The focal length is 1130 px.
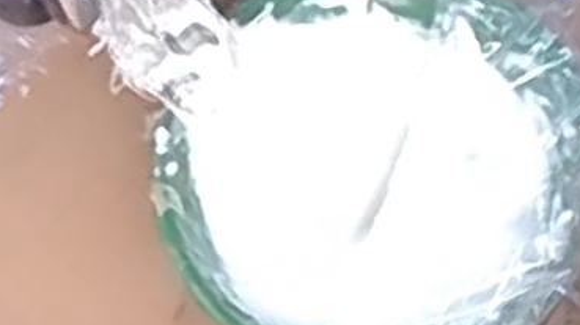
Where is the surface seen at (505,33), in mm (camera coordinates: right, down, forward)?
(67, -40, 346)

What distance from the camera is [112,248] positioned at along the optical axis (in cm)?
40.8

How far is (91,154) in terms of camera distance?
41.9cm

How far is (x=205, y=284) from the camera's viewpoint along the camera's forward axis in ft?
1.094

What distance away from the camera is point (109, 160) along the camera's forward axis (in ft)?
1.371

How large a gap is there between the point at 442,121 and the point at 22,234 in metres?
0.155

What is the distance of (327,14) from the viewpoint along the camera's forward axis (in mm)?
369

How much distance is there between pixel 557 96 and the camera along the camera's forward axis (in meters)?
0.340

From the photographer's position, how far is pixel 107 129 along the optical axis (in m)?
0.420

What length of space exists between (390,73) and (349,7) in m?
0.026

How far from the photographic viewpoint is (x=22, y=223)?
0.414 metres

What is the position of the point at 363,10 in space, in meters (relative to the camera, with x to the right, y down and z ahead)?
(0.024, -0.050, 0.370)

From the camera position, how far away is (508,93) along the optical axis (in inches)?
14.48

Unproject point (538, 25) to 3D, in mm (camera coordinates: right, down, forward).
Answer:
(76, -42, 338)

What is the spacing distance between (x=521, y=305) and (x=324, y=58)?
4.19 inches
